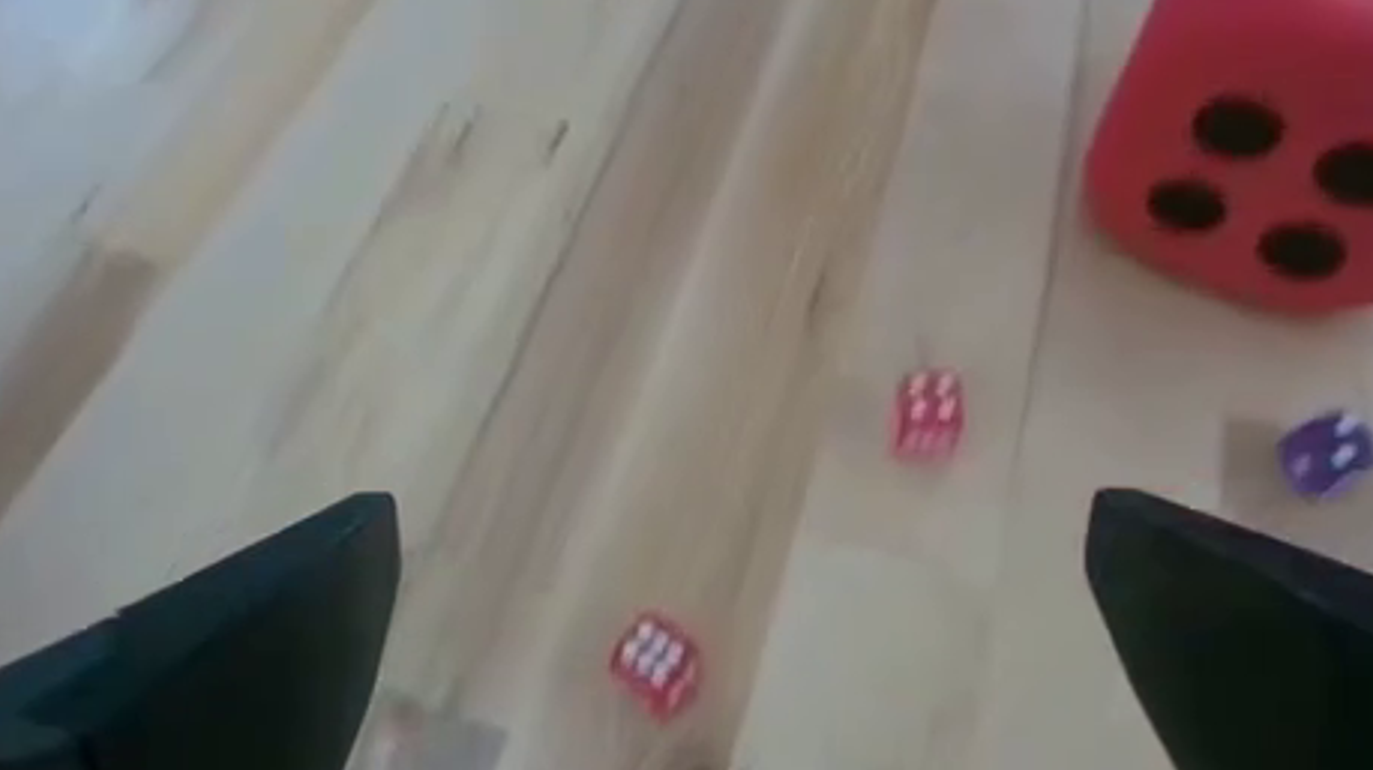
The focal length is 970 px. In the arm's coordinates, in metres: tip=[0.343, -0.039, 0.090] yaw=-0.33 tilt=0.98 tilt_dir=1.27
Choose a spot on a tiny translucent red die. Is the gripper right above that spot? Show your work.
Tiny translucent red die: pixel (652, 663)
Going straight down, the gripper lands at: (744, 757)
Error right in the image ≈ -0.018 m
Error up in the image ≈ 0.015 m
Image right, in the arm's axes = (cos(yaw), sin(yaw)) = (cos(-0.33), sin(-0.33)) = (0.946, -0.324)
Image up, in the arm's axes = (-sin(yaw), cos(yaw)) = (0.324, 0.946)
Move = error right × image right + error up × image up = -0.018 × (0.946, -0.324) + 0.015 × (0.324, 0.946) = (-0.012, 0.020) m
New position = tip + move = (0.343, -0.039) + (-0.012, 0.020) = (0.331, -0.019) m
Length of the move = √((-0.012)² + 0.020²) = 0.023 m
Lined up (within 0.02 m)? 0.023 ≥ 0.02, so no
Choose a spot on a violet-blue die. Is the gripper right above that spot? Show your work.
Violet-blue die: pixel (1332, 453)
Going straight down, the gripper lands at: (744, 757)
Error right in the image ≈ 0.129 m
Error up in the image ≈ 0.058 m
Image right, in the arm's axes = (cos(yaw), sin(yaw)) = (cos(-0.33), sin(-0.33)) = (0.946, -0.324)
Image up, in the arm's axes = (-sin(yaw), cos(yaw)) = (0.324, 0.946)
Move = error right × image right + error up × image up = 0.129 × (0.946, -0.324) + 0.058 × (0.324, 0.946) = (0.141, 0.013) m
New position = tip + move = (0.343, -0.039) + (0.141, 0.013) = (0.484, -0.026) m
Length of the move = √(0.141² + 0.013²) = 0.142 m
Lined up (within 0.02 m)? 0.142 ≥ 0.02, so no
